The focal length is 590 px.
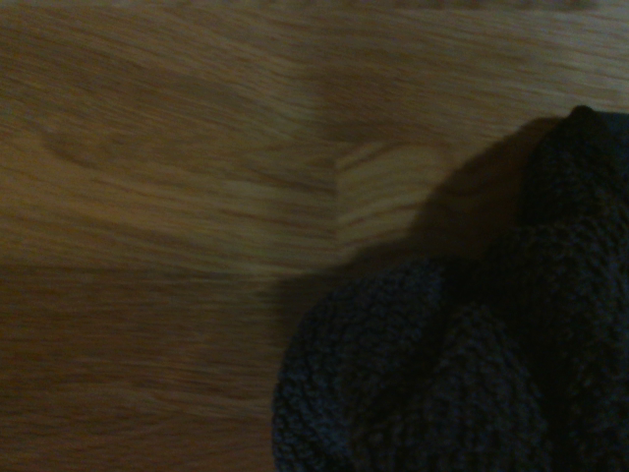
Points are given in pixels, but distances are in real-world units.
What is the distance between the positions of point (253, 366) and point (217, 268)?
1.51 inches

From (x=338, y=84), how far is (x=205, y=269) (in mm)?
87

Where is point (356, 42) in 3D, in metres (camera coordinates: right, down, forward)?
(0.016, -0.073, 0.232)

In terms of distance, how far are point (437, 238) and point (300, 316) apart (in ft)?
0.193

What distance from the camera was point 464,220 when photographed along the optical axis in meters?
0.222

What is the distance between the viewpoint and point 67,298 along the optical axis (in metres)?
0.225

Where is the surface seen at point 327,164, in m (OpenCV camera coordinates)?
(0.005, -0.025, 0.227)

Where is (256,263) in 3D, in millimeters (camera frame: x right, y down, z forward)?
(-22, 12, 224)

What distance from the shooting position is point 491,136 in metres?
0.225

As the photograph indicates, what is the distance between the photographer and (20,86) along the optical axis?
236mm

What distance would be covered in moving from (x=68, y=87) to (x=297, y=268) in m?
0.115

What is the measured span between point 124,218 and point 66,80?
0.198 feet

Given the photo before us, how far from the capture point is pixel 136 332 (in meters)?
0.223

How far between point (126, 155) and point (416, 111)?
11.3cm

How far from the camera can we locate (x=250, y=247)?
8.84 inches

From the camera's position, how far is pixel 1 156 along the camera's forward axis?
0.764ft

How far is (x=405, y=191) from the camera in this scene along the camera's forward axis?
0.224 metres

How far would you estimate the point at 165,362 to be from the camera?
0.221 m
